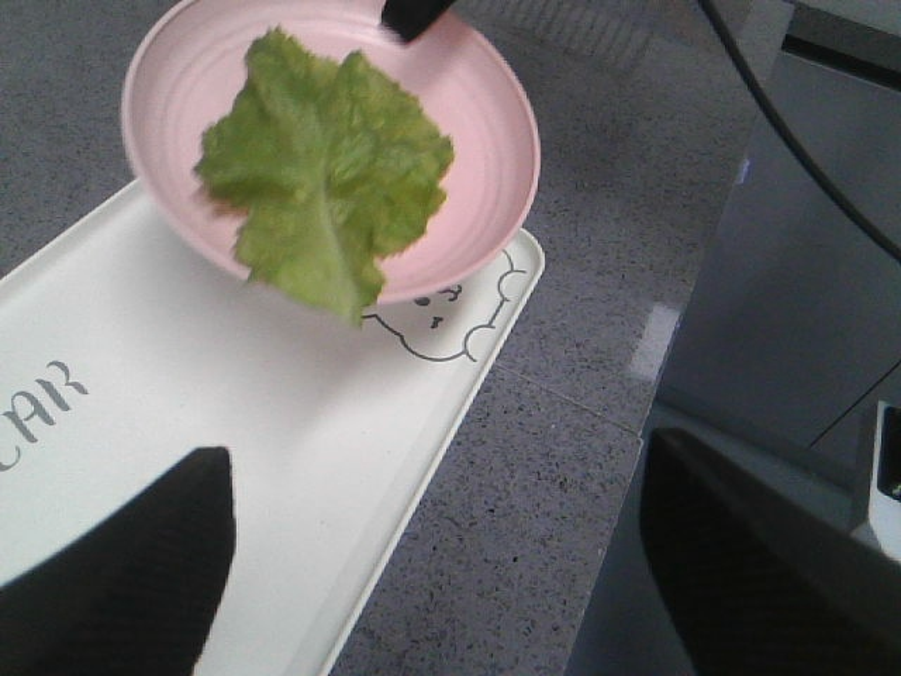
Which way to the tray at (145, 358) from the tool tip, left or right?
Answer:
left
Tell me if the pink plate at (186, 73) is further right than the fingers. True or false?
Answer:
False
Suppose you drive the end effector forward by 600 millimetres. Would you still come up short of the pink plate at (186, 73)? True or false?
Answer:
False
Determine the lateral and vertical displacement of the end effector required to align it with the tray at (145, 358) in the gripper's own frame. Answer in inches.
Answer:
6.1 left, 3.8 down
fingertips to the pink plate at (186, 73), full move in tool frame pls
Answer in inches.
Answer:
4.7 left, 2.0 up, 10.7 forward
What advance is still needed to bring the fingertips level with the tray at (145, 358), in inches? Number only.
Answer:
9.9
